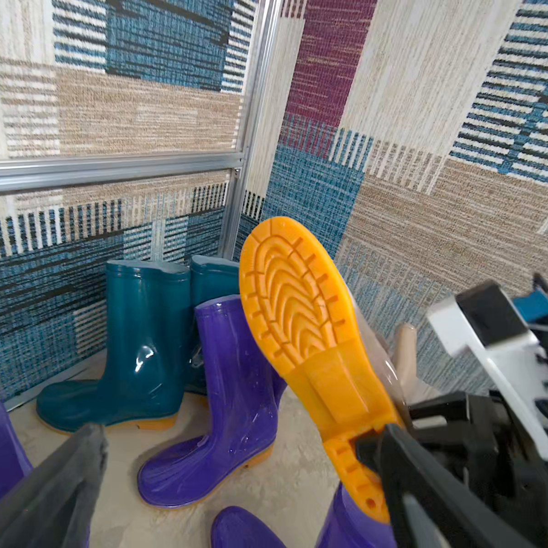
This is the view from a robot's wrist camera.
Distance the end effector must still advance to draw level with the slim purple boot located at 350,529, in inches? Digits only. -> 2.7
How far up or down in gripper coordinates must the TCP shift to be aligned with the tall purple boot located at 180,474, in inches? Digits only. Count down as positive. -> 14.8
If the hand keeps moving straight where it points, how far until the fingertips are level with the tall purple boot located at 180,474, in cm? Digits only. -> 21.2
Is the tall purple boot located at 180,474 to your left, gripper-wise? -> Yes
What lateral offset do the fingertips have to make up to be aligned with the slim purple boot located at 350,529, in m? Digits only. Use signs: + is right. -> 0.087
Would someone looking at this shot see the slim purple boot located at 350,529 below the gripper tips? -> Yes
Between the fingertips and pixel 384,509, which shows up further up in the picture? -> The fingertips
